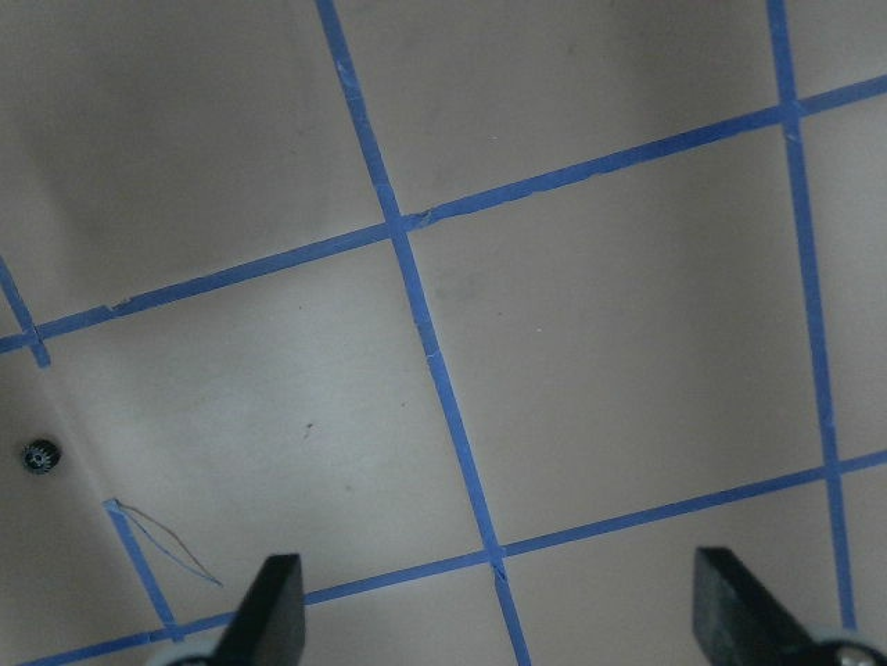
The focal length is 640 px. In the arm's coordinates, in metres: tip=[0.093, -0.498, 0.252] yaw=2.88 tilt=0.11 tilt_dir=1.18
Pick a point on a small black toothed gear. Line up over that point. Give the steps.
Small black toothed gear: pixel (42, 454)
Going straight down, the gripper lands at: (471, 334)
Error right in the image ≈ -0.292 m
Error up in the image ≈ -0.078 m
Image right, in the arm's axes = (cos(yaw), sin(yaw)) = (cos(2.88), sin(2.88)) = (-0.966, 0.259)
Image up, in the arm's axes = (-sin(yaw), cos(yaw)) = (-0.259, -0.966)
Move = error right * image right + error up * image up = -0.292 * (-0.966, 0.259) + (-0.078) * (-0.259, -0.966) = (0.302, 0.000) m
Goal = tip + move = (0.093, -0.498) + (0.302, 0.000) = (0.395, -0.498) m
Length of the move = sqrt(0.302^2 + 0.000^2) = 0.302 m
Lined up to begin with (within 0.02 m)? 0.302 >= 0.02, so no
